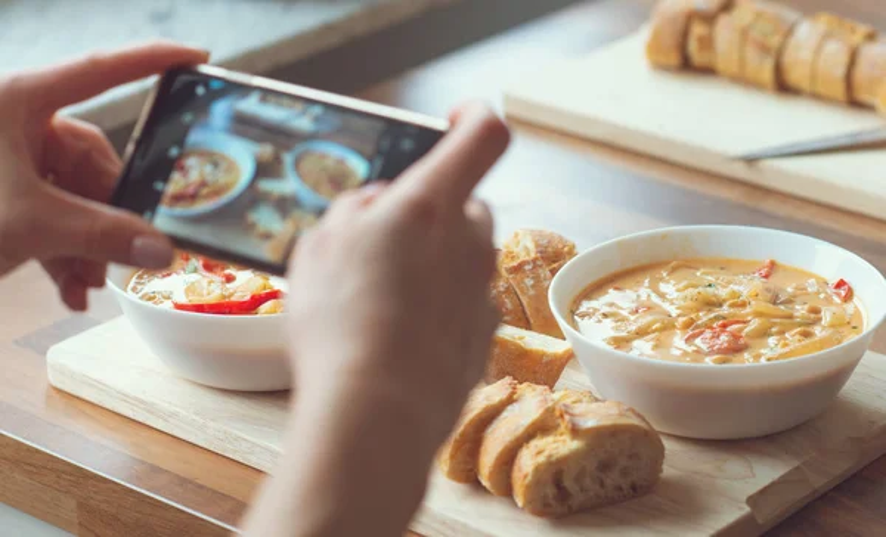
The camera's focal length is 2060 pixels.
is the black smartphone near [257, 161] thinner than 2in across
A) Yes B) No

B)

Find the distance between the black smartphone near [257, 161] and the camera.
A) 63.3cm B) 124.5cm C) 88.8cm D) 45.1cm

C)

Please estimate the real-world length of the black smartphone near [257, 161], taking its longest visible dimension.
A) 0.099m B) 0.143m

B)

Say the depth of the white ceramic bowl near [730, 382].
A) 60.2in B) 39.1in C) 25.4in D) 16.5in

B)

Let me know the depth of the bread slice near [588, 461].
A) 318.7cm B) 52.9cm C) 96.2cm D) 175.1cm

C)

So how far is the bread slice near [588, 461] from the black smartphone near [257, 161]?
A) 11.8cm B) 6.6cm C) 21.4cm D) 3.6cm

C)

